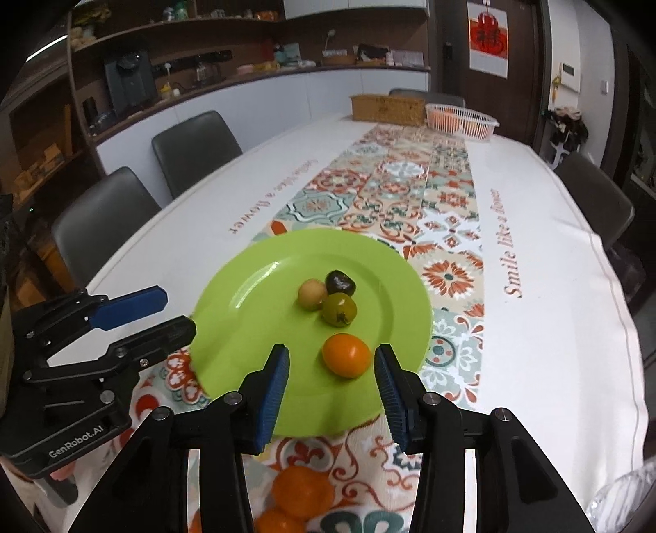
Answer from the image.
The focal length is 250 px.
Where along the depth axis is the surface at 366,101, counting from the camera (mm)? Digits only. 714
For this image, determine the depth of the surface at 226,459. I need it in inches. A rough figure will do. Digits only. 2
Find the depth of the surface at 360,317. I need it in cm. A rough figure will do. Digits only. 22
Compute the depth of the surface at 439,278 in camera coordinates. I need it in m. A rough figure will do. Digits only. 0.25
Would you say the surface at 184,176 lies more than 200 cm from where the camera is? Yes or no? no
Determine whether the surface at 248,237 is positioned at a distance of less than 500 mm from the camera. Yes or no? yes
